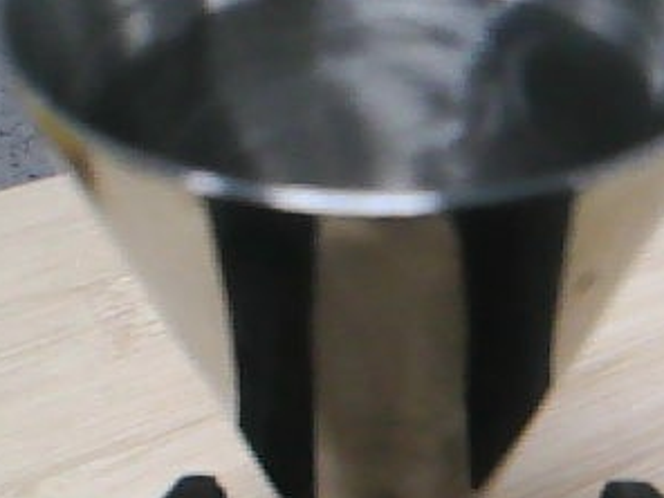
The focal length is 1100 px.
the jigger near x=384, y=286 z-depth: 2 in
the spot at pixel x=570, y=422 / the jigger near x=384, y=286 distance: 5 in
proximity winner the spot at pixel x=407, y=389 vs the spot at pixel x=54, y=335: The spot at pixel x=407, y=389
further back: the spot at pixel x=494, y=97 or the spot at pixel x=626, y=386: The spot at pixel x=626, y=386
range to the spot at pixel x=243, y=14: 3 in
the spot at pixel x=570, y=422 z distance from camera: 7 in
